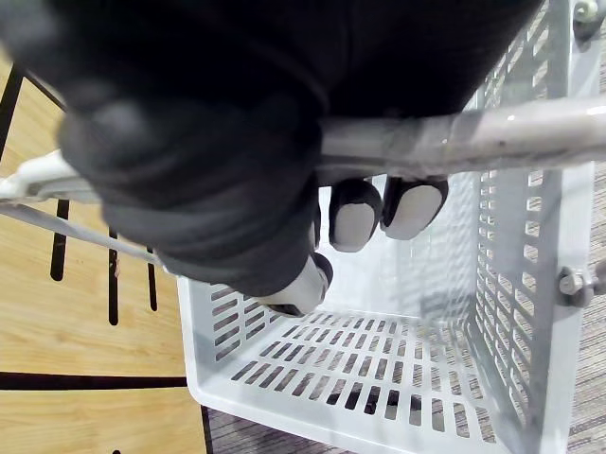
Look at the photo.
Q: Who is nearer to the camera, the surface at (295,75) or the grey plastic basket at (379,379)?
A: The surface at (295,75).
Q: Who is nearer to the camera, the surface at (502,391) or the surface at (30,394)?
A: The surface at (502,391).
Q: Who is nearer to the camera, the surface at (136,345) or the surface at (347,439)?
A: The surface at (347,439).
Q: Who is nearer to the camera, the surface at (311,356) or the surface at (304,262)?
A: The surface at (304,262).
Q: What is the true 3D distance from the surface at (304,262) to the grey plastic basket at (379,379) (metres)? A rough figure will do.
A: 0.22 meters.
